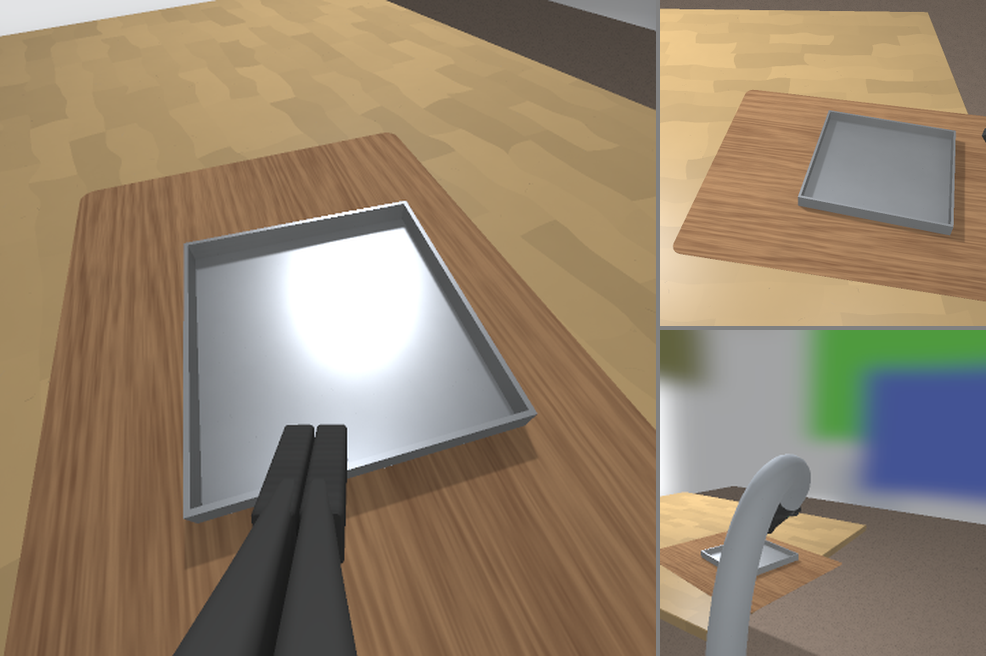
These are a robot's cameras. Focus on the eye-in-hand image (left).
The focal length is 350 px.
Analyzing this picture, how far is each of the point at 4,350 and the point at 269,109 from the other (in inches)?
18.79

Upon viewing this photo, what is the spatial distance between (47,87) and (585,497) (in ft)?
3.15

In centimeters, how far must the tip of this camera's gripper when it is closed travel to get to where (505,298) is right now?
26.6

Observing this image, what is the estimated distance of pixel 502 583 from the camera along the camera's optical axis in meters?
0.19

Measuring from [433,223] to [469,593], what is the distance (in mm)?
323

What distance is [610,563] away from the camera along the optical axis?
0.19 metres

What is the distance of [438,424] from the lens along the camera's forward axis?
0.24 metres

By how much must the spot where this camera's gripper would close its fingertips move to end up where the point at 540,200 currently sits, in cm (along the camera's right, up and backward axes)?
(24.8, 18.3, -27.7)

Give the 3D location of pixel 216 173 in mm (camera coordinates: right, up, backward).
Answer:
(-141, 199, -461)

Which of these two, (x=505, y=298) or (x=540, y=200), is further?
(x=540, y=200)

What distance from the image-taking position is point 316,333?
0.979ft

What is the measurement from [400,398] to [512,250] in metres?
0.20

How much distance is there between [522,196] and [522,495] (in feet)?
1.09

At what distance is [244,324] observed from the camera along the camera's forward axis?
12.22 inches

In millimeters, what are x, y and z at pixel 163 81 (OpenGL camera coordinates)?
(-293, 442, -649)

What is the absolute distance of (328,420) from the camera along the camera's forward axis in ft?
0.83

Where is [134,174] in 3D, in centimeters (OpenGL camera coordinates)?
(-24.8, 19.9, -47.1)

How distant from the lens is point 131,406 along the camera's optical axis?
0.28 metres

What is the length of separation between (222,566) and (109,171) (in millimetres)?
491

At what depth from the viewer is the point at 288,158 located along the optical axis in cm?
47.2

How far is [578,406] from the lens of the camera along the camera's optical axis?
0.808 ft
